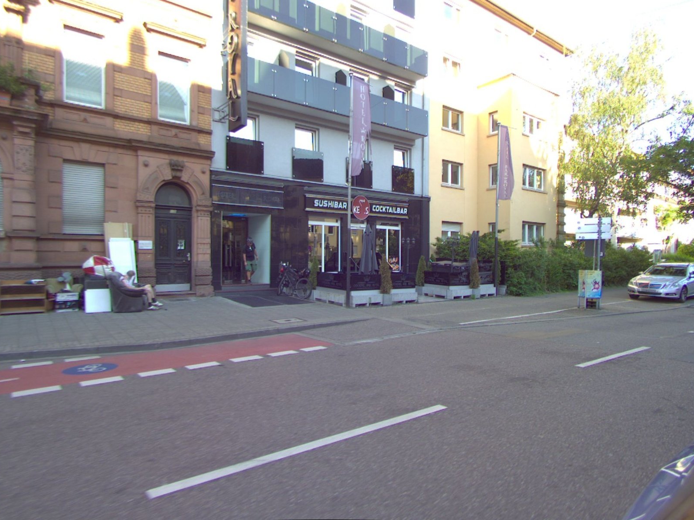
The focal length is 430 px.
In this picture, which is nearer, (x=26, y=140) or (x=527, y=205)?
(x=26, y=140)

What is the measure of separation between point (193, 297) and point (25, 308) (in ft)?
14.8

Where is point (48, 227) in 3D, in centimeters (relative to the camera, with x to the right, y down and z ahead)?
(-845, -88, 1184)

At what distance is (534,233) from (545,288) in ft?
18.8

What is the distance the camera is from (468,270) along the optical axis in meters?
17.2

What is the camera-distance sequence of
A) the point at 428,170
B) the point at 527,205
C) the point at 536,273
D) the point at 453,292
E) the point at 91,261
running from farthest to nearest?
the point at 527,205
the point at 428,170
the point at 536,273
the point at 453,292
the point at 91,261

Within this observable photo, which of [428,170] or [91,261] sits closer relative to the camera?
[91,261]

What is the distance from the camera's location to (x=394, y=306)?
13.5 meters

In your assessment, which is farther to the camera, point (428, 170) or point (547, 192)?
point (547, 192)

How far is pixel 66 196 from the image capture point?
12267 millimetres

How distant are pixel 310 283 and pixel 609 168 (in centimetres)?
1808

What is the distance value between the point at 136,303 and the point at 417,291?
416 inches

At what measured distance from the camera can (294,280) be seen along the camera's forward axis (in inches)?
595

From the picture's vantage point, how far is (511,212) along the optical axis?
74.6ft

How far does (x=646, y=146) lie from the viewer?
24.6 m

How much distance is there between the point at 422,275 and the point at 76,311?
39.4ft

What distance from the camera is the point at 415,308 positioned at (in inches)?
515

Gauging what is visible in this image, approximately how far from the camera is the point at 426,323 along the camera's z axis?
10678 mm

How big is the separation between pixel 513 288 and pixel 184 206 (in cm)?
1378

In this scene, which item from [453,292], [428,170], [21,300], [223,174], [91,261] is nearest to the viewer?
[21,300]

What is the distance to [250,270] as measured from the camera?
1612 centimetres

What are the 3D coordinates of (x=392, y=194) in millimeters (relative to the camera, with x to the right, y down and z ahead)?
(2067, -2892, 19857)

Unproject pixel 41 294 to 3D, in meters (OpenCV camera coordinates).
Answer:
(-8.42, 0.93, 11.54)
